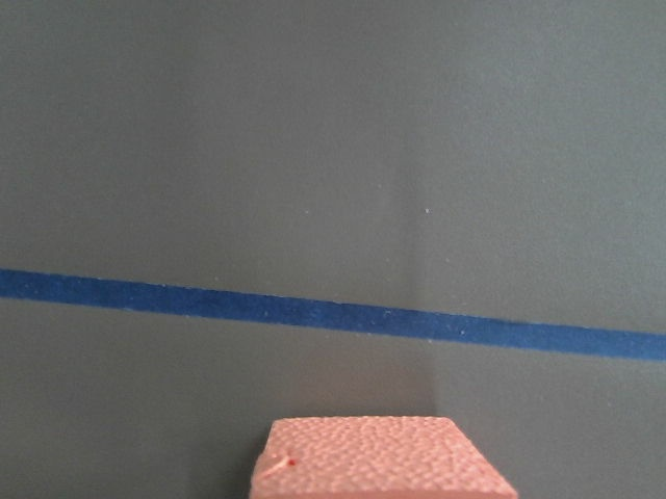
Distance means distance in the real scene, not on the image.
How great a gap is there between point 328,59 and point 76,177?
101 mm

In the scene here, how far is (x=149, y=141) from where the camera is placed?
17.6cm

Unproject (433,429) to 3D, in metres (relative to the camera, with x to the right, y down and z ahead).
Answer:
(0.034, 0.060, 0.163)

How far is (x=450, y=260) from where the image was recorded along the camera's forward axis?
0.178 m

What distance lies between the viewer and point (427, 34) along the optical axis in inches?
7.20

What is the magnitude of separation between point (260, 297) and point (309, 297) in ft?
0.058

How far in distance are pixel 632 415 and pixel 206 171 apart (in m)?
0.181

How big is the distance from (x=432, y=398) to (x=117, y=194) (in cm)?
13.5

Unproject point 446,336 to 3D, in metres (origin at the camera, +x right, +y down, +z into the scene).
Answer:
(0.041, 0.031, 0.177)

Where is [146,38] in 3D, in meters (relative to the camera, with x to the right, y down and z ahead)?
(-0.069, -0.079, 0.178)

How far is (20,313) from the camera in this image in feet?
0.561

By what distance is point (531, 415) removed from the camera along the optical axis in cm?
17.7

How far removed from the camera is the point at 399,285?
0.580 feet

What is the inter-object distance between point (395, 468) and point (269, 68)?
0.465 ft

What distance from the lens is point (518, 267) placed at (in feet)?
0.588

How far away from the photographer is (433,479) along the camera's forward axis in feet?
0.415

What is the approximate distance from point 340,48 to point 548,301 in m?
0.122

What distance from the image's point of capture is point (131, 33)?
0.584 feet
